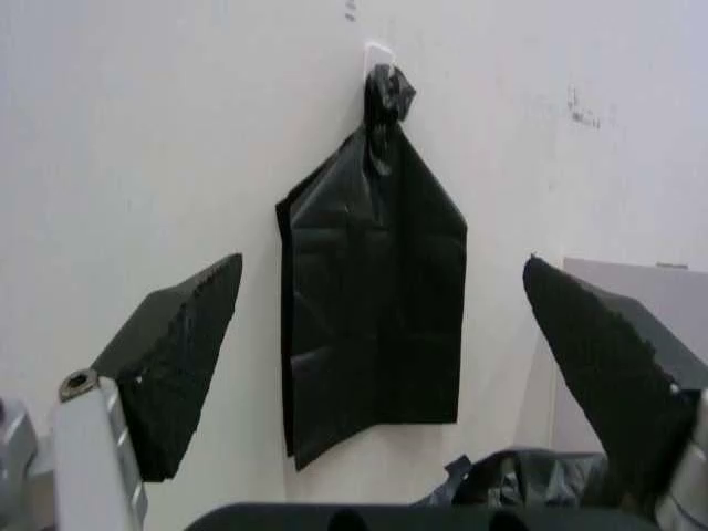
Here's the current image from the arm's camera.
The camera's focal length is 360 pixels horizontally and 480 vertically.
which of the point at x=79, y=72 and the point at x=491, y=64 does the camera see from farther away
point at x=491, y=64

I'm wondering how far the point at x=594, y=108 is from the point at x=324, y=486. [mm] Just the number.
850

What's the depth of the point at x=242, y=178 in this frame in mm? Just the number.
455

